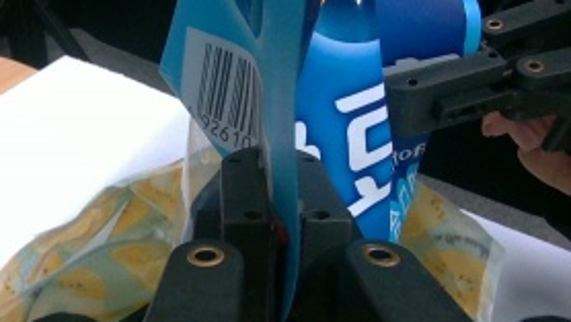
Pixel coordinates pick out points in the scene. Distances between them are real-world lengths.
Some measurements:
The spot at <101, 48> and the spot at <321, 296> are 165.7 cm apart.
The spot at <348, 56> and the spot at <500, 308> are 26.0 cm apart.
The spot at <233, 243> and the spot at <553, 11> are 15.2 cm apart.
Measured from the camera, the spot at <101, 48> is 153.9 cm away.
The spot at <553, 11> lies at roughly 17.1 cm from the camera.
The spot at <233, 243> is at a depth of 8.1 cm.
